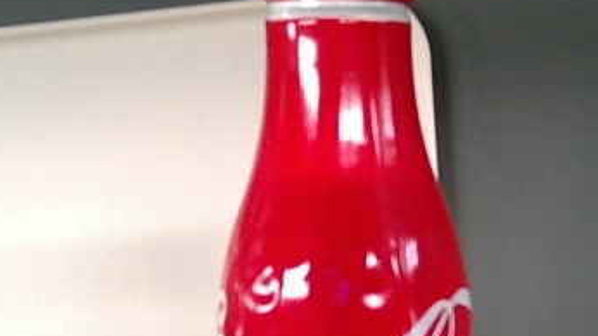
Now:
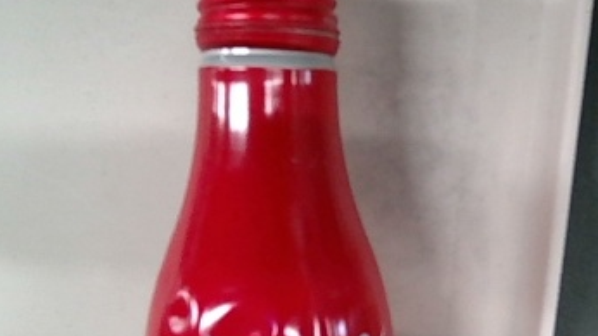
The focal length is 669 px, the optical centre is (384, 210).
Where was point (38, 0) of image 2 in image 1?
[161, 110]
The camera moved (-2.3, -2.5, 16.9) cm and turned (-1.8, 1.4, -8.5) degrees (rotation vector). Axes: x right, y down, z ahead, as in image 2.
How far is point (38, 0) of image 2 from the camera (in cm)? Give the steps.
Match in image 1: (161, 110)
Lens distortion: small
Without the rotation = (161, 110) rotated by (1.8, -1.4, 8.5) degrees = (160, 54)
Shift in x = 160 - 38 = 122 px
Pixels from centre = 160 - 384 = -224 px
Depth = (focal length * move right - pixels from centre * move ahead) / shift = (669 * (-2.3) - (-224) * 16.9) / 122 = (-1538.7 - (-3785.6)) / 122 = 2246.9 / 122 = 18.4 cm
